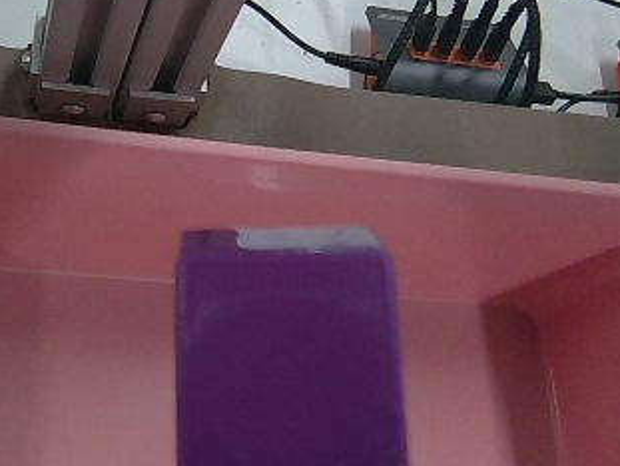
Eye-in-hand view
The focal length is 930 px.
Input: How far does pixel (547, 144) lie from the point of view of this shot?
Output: It's roughly 44.1 centimeters from the lens.
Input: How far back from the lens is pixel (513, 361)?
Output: I'd estimate 38.8 centimeters.
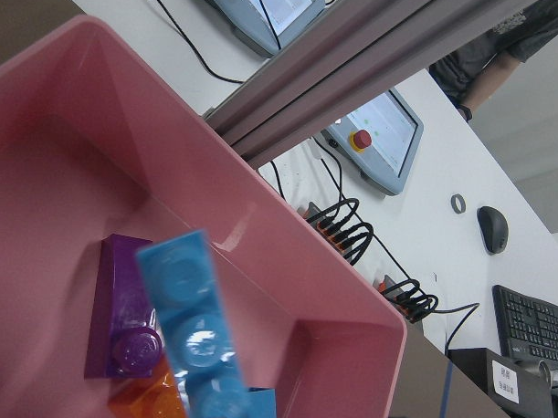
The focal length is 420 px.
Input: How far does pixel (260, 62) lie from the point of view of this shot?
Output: It's roughly 64.6 centimeters from the lens.
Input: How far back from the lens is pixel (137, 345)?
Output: I'd estimate 24.9 centimeters.
